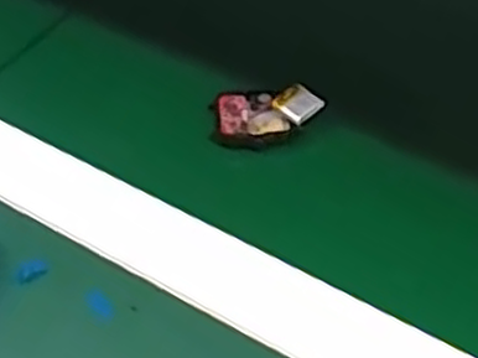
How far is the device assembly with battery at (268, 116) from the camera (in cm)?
48.9
